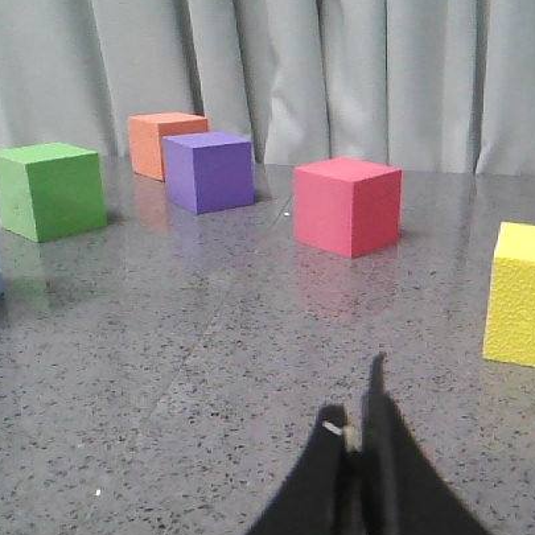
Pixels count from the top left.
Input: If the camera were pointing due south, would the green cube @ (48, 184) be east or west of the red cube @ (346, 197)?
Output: East.
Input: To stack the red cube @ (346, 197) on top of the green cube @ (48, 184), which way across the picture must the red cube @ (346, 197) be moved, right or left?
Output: Left.
